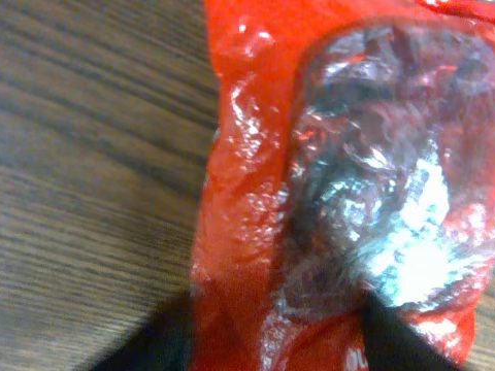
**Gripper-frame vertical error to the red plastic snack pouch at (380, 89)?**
5.6 cm up.

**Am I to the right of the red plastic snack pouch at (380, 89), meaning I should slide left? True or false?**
False.

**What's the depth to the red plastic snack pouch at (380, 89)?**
9.4 cm.

